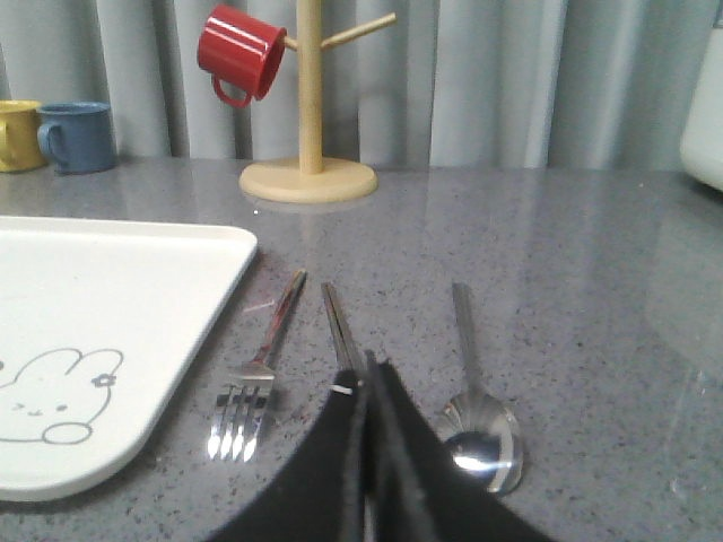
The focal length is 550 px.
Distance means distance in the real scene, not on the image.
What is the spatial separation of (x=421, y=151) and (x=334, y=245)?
11.46 inches

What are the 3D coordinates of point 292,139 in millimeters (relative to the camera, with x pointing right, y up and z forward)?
(-81, 146, 686)

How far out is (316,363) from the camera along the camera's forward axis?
0.965 ft

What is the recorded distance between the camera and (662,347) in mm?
316

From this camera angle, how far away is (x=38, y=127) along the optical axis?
0.627m

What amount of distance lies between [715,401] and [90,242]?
422 mm

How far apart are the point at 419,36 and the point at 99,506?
57.6 centimetres

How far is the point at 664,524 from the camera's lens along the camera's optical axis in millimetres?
204

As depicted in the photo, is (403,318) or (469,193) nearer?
(403,318)

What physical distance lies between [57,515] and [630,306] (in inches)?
13.00

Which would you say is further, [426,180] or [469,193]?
[426,180]

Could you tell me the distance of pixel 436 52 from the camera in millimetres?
635

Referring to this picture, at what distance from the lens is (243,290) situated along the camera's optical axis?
0.369 metres

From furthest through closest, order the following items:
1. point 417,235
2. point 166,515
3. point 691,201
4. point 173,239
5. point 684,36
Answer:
point 684,36 > point 691,201 > point 417,235 > point 173,239 > point 166,515

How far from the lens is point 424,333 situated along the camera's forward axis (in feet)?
1.062

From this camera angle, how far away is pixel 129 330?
318 mm

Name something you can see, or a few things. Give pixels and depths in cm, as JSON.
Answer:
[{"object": "mug stand", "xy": [308, 102], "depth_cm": 57.0}, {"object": "red mug", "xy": [240, 54], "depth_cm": 53.3}, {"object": "fork", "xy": [257, 374], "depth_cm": 27.8}]

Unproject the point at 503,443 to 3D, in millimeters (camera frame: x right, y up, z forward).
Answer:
(62, -80, 241)
